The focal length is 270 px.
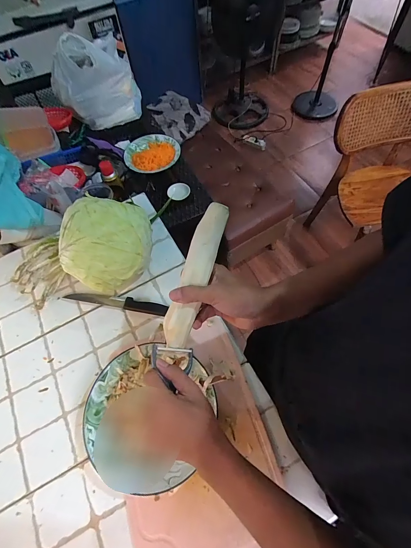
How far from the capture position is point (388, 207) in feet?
1.200

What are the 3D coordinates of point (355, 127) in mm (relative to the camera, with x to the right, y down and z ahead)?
(652, -634, 1169)

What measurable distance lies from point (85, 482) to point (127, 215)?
1.500 ft

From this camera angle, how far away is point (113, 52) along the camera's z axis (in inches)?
40.23

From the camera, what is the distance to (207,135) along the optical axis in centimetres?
159.4

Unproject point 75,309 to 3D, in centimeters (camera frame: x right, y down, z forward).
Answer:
(-27.5, 7.5, 57.3)

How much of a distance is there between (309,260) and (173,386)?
1.484 m

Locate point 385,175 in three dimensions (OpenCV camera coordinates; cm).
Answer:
(90.3, -49.5, 134.9)

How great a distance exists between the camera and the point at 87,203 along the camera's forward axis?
20.18 inches

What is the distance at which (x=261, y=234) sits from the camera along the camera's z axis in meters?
1.365

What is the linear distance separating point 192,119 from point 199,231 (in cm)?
140.4

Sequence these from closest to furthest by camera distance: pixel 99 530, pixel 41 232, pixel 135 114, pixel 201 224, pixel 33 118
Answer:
1. pixel 201 224
2. pixel 99 530
3. pixel 41 232
4. pixel 33 118
5. pixel 135 114

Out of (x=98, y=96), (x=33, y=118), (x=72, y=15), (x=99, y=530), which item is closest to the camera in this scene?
(x=99, y=530)

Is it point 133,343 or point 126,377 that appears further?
point 133,343

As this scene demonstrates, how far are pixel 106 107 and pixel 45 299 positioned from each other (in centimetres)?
85.3

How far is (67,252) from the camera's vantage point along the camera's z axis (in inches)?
19.71

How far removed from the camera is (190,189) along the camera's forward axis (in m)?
0.916

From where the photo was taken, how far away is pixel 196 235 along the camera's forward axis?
0.366 metres

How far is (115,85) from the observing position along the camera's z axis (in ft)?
3.337

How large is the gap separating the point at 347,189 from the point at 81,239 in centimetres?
128.8

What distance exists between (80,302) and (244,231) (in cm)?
88.5

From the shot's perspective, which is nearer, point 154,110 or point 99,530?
point 99,530
